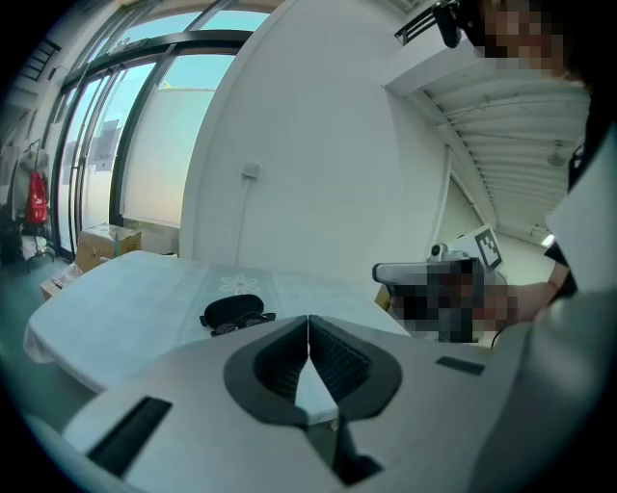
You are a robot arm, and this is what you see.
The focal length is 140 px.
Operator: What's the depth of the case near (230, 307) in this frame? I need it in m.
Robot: 0.346 meters
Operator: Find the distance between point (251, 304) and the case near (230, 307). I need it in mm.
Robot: 60 millimeters
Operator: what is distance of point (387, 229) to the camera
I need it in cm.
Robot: 119.9 centimeters
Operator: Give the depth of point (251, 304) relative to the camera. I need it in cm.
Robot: 38.9 centimeters
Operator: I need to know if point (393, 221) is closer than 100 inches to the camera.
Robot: Yes
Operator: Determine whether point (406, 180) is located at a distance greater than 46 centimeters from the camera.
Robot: Yes
